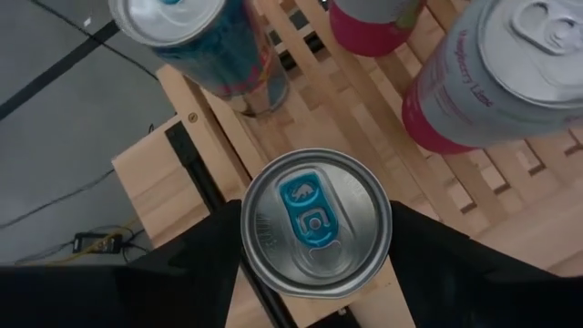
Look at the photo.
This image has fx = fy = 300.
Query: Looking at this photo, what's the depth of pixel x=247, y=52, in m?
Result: 0.145 meters.
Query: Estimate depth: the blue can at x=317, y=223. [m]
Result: 0.096 meters.
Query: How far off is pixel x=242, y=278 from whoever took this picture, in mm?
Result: 400 millimeters.
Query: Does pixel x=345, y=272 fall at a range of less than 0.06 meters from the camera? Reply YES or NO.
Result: NO.
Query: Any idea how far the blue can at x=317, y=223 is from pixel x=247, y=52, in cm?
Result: 9.5 centimeters.
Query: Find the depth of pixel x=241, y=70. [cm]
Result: 15.4 centimeters.
